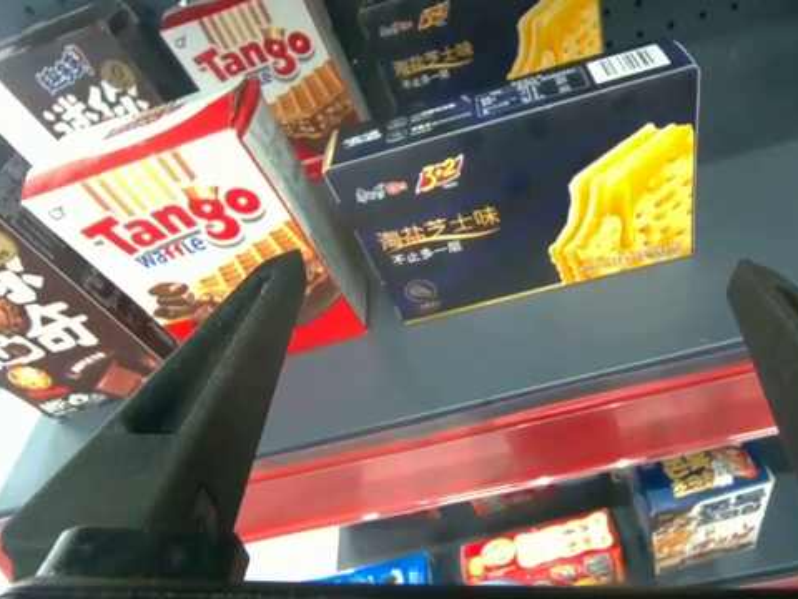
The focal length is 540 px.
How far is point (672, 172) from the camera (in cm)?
24.5
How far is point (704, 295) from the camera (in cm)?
26.6
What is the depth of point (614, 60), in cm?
23.1
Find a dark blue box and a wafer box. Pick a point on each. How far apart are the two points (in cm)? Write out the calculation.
Dark blue box: at (514, 198), depth ~ 25.1 cm
Wafer box: at (160, 217), depth ~ 22.5 cm
Gap across the image ~ 15.1 cm
Depth gap = 25.1 - 22.5 = 2.6 cm
Distance = sqrt(gap across the image**2 + depth gap**2) = sqrt(15.1**2 + 2.6**2) = 15.3 cm
